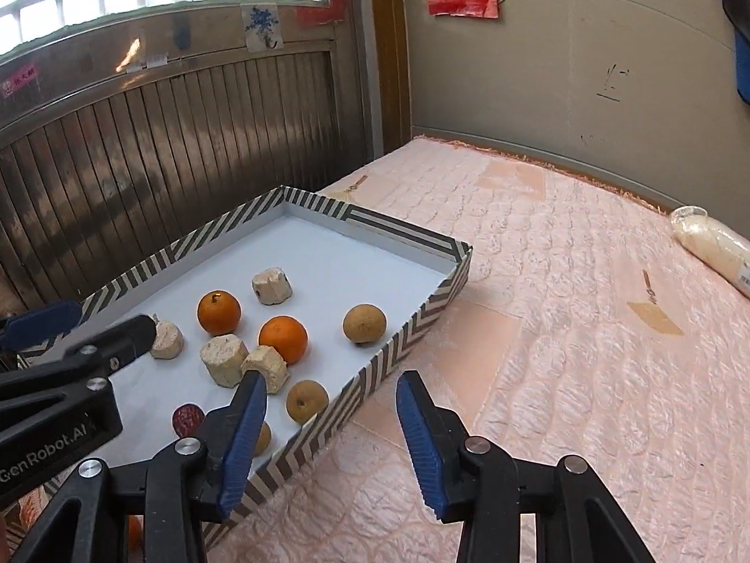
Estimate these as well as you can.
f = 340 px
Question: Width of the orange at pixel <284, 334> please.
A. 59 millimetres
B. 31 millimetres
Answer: B

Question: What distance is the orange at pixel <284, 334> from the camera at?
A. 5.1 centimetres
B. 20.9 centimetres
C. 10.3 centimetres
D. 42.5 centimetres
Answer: B

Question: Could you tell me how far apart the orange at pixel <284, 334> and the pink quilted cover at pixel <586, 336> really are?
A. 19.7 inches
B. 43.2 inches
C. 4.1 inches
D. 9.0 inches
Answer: D

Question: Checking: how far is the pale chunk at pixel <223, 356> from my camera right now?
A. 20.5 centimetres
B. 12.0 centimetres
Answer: A

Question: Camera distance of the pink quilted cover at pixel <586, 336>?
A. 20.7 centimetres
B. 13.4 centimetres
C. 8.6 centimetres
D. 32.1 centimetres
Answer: A

